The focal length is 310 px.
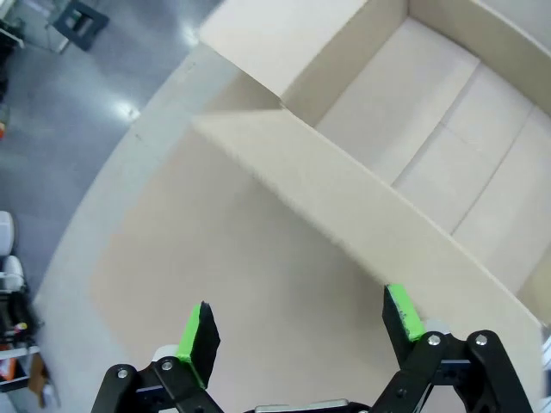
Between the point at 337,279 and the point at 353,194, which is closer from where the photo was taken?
the point at 353,194

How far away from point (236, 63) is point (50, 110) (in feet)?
8.419

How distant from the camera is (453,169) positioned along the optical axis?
0.333 m

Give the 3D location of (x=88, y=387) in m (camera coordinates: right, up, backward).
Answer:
(-1.222, -1.168, -1.554)

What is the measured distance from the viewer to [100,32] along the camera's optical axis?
1.924 metres

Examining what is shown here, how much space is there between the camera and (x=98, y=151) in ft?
5.600

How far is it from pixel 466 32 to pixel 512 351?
0.373 m

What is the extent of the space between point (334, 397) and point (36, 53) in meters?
3.800

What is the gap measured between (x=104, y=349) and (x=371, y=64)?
1.910 meters

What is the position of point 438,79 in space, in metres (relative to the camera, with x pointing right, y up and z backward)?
(0.216, 0.172, -0.345)

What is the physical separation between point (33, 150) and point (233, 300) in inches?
102.77

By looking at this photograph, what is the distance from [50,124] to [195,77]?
1425 mm

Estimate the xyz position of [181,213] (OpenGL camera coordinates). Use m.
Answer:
(-0.135, -0.005, -0.441)

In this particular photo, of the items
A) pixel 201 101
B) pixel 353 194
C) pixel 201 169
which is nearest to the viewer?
pixel 353 194

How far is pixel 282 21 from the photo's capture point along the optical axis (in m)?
0.284

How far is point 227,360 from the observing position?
40.0cm

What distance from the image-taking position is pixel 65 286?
168.3cm

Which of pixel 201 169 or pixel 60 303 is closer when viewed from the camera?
pixel 201 169

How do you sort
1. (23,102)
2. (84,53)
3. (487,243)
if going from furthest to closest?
(23,102) > (84,53) > (487,243)

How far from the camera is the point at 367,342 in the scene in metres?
0.346

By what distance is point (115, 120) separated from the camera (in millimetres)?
1690

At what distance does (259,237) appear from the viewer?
40.1 cm
